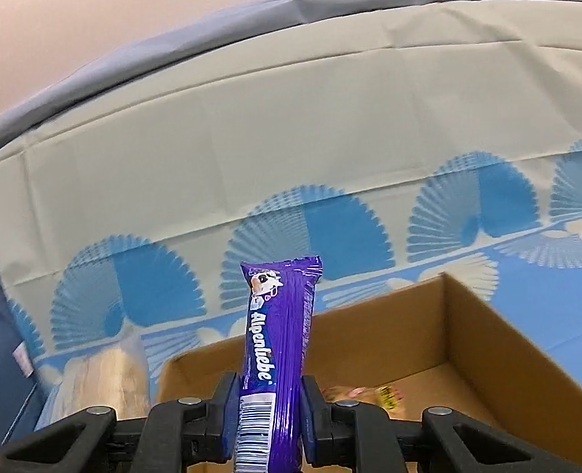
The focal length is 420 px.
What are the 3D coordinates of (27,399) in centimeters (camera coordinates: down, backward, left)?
(24.9, -52.8, 42.0)

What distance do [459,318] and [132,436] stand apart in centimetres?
34.1

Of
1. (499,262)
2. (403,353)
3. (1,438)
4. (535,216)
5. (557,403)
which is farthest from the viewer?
(535,216)

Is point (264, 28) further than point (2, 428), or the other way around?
point (264, 28)

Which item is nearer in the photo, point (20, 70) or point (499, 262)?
point (499, 262)

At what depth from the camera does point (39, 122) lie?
23.97 inches

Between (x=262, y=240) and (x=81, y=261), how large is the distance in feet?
0.969

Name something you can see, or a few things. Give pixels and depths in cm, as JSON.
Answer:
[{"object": "purple Alpenliebe candy stick", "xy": [276, 352], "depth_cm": 13.6}]

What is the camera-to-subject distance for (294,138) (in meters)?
0.628

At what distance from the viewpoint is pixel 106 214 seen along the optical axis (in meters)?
0.610

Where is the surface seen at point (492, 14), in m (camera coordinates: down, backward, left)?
(-0.428, -0.639, -0.379)

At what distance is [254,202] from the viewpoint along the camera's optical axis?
63.0cm

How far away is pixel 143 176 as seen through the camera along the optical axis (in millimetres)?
612

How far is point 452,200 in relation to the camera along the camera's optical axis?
2.149ft

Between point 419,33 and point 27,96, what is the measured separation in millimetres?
759

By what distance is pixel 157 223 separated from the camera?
0.618 m

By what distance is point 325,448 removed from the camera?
88 millimetres

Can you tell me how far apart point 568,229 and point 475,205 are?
7.49 inches
